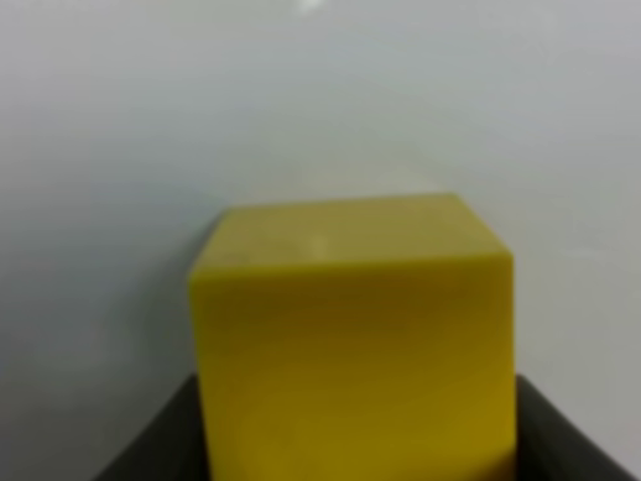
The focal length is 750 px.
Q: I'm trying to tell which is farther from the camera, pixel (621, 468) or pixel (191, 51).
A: Pixel (191, 51) sits farther back.
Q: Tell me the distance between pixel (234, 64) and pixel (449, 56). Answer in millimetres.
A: That's roughly 40 millimeters.
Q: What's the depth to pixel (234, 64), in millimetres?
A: Roughly 141 millimeters.
